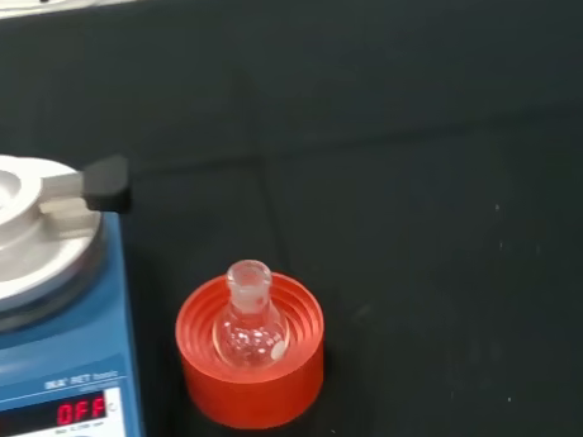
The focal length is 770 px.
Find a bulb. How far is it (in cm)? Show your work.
Pixel: (251, 333)
Opposite edges: (219, 313), (280, 313)
Size in pixels = 280 - 219 = 61 px
Actual size ~ 3.9 cm
Depth = focal length * actual size / size in pixels = 770 * 3.9 / 61 = 49.2 cm
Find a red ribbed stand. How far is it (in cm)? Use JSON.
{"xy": [242, 398], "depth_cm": 47.0}
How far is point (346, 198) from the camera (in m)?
0.646
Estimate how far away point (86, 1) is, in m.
2.542
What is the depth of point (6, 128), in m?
0.760
